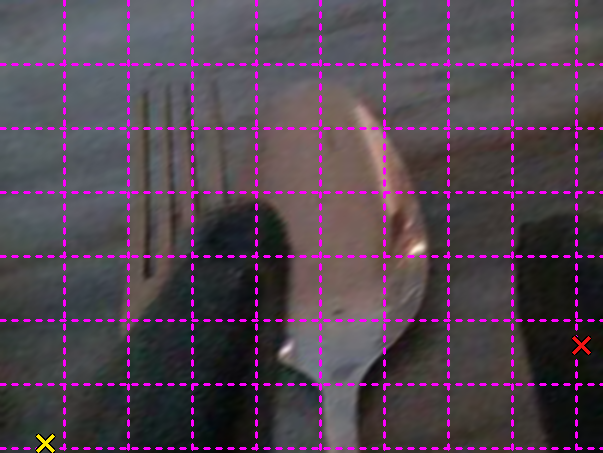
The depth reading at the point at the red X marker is 3.1 in.
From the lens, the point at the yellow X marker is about 5.3 in away.
